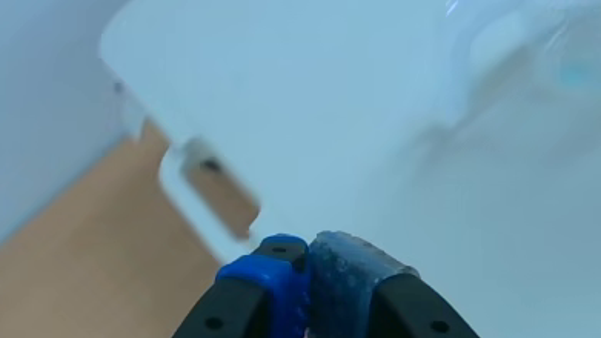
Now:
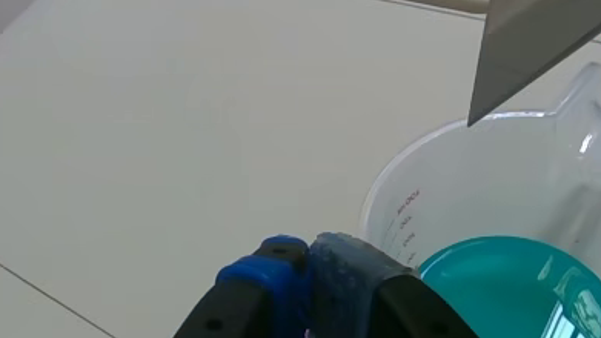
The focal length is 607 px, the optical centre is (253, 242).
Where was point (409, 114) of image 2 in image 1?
out of view
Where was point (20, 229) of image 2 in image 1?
out of view
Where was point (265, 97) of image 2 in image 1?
out of view
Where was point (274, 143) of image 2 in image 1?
out of view
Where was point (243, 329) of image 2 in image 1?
on the gripper
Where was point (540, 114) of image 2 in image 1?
out of view
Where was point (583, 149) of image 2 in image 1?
out of view
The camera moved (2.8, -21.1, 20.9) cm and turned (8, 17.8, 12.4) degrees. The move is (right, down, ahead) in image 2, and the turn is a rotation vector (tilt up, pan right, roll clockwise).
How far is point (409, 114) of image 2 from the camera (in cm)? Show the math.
Match in image 1: out of view, so can't triangulate
Depth ≈ 31.8 cm
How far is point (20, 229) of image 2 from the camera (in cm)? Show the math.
Match in image 1: out of view, so can't triangulate
Depth ≈ 34.4 cm
